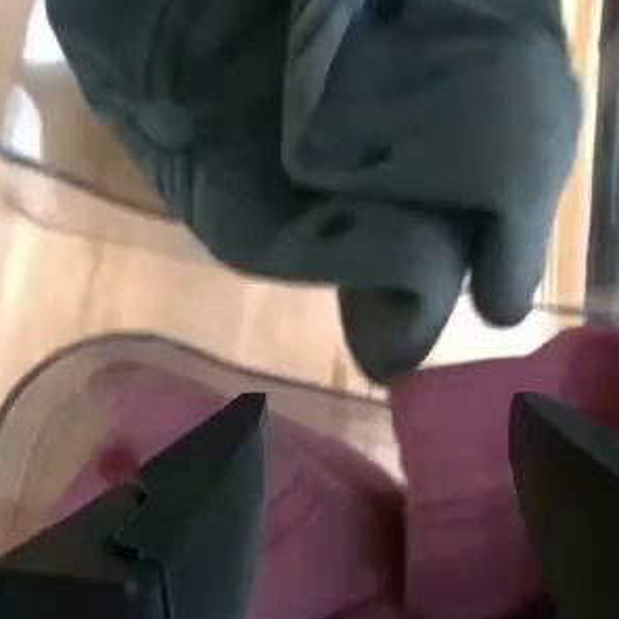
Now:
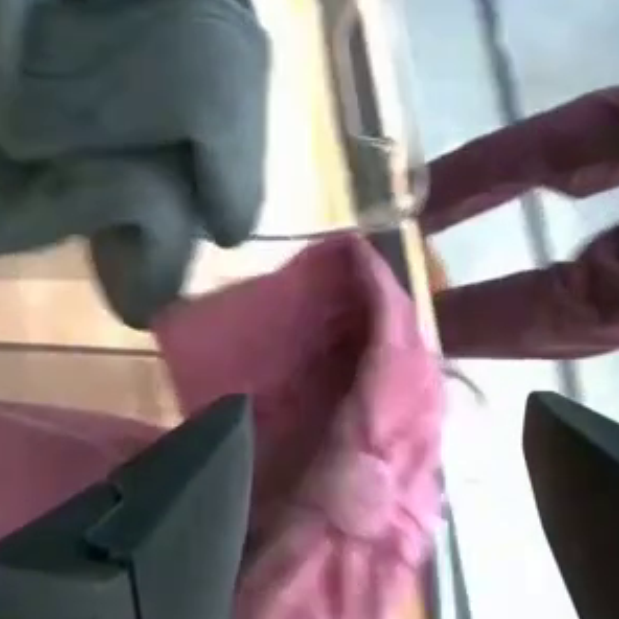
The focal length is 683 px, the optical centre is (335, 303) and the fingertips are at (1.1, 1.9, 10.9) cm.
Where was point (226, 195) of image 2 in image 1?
[514, 278]
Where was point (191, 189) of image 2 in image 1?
[473, 263]
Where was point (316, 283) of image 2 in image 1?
[573, 377]
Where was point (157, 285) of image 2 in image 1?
[408, 353]
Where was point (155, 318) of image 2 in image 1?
[396, 386]
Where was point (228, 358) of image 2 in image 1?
[468, 448]
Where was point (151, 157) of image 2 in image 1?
[438, 217]
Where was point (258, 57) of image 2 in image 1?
[571, 129]
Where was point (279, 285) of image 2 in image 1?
[528, 371]
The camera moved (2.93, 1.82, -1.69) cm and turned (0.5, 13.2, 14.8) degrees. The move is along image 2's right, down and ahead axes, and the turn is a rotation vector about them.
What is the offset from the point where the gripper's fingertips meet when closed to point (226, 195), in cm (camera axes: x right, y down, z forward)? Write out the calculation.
In image 1: (514, 278)
Lens distortion: small
Without the rotation = (514, 278) rotated by (-0.5, -13.2, -14.8) degrees = (343, 261)
Parallax in x = 343 - 226 = 117 px
Pixels from centre = 343 - 335 = 8 px
Depth = (focal length * move right - pixels from centre * move ahead) / parallax = (683 * 2.93 - 8 * (-1.69)) / 117 = (2001.19 - (-13.52)) / 117 = 2014.71 / 117 = 17.2 cm
Right of the camera = (x - centre x) * depth / focal length = (226 - 335) * 17.2 / 683 = -2.7 cm
Down from the camera = (y - centre y) * depth / focal length = (195 - 303) * 17.2 / 683 = -2.7 cm
From the fingertips = (right, down, depth) - fingertips = (-2.7, -2.7, 17.2) - (1.1, 1.9, 10.9) = (-3.8, -4.6, 6.3) cm
Between the fingers? no
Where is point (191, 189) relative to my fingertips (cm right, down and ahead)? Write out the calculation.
In image 1: (473, 263)
Lens distortion: small
Without the rotation = (473, 263) rotated by (-0.5, -13.2, -14.8) degrees = (302, 256)
Parallax in x = 302 - 191 = 111 px
Pixels from centre = 302 - 335 = -33 px
Depth = (focal length * move right - pixels from centre * move ahead) / parallax = (683 * 2.93 - (-33) * (-1.69)) / 111 = (2001.19 - 55.77) / 111 = 1945.42 / 111 = 17.5 cm
Right of the camera = (x - centre x) * depth / focal length = (191 - 335) * 17.5 / 683 = -3.7 cm
Down from the camera = (y - centre y) * depth / focal length = (189 - 303) * 17.5 / 683 = -2.9 cm
From the fingertips = (right, down, depth) - fingertips = (-3.7, -2.9, 17.5) - (1.1, 1.9, 10.9) = (-4.8, -4.8, 6.6) cm
Between the fingers? no
